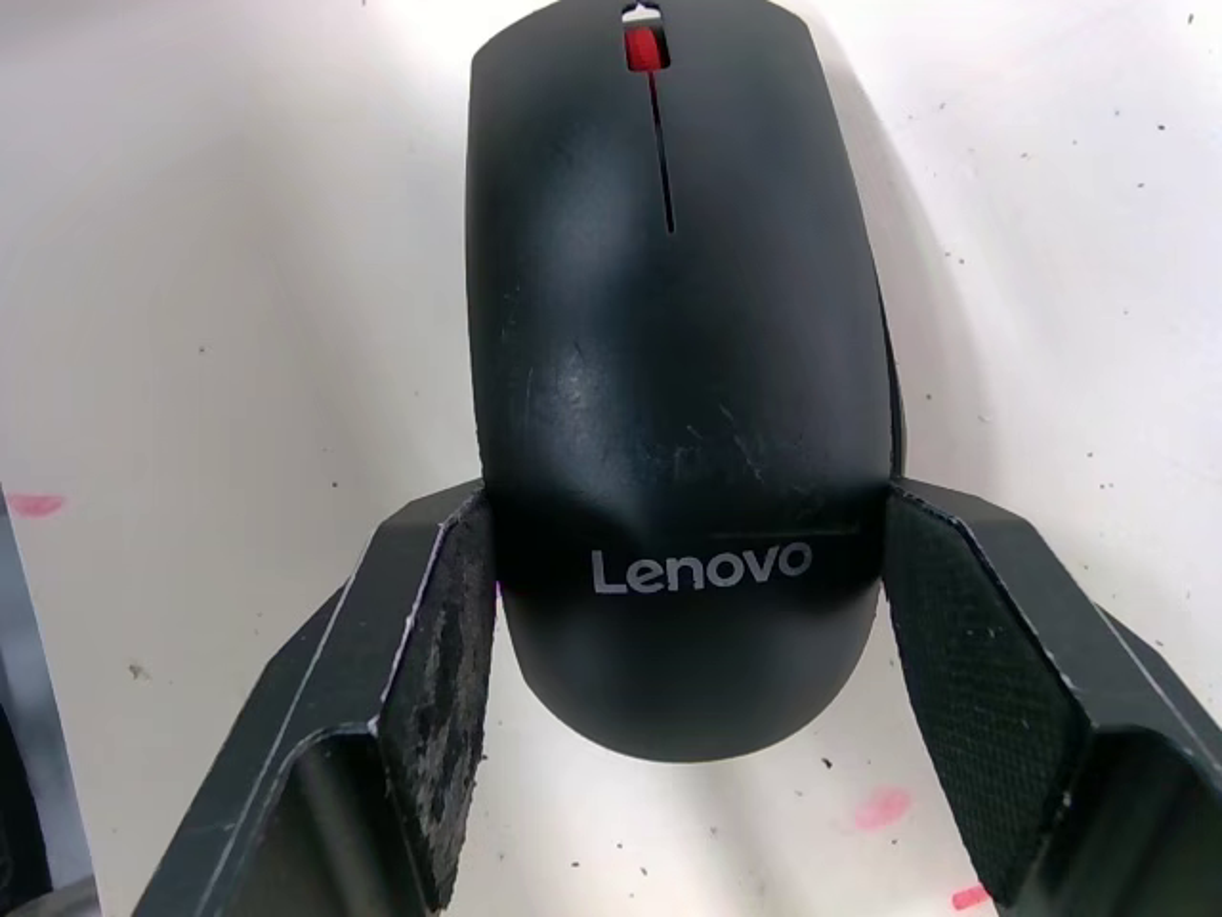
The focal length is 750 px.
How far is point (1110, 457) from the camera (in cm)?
12.0
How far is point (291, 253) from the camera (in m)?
0.130
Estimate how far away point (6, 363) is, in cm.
13.0
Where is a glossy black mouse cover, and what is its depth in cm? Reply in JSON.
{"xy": [684, 373], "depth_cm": 8.6}
